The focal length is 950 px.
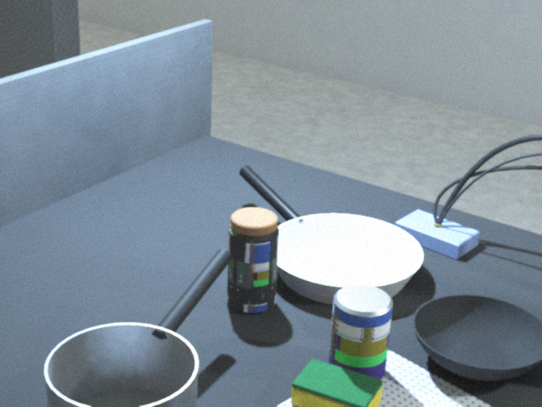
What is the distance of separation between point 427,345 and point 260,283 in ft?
0.829

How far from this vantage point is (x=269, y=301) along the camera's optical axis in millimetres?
1347

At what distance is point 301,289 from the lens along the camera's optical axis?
54.63 inches

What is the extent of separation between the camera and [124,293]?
1386 millimetres

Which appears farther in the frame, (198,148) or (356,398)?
(198,148)

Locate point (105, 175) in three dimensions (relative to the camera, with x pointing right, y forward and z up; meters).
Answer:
(-0.304, 1.744, 0.051)

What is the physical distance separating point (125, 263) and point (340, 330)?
432 millimetres

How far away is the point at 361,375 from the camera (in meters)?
1.168

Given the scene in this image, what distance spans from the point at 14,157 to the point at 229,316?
474 millimetres

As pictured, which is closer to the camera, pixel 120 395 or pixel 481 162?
pixel 120 395

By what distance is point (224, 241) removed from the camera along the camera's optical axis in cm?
154.7

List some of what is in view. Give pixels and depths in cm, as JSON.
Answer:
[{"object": "pan", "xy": [338, 249], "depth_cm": 152.9}, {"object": "can", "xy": [360, 329], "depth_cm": 116.0}, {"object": "jar", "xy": [252, 260], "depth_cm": 130.5}, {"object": "bowl", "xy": [481, 336], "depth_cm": 130.6}]

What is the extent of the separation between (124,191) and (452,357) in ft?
2.333

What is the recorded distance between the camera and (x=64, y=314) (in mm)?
1327

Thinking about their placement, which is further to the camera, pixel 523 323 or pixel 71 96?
pixel 71 96

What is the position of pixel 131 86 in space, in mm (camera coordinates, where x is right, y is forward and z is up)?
(-256, 1736, 213)

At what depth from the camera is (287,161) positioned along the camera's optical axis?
1.867m

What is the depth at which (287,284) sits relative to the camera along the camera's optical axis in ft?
4.665
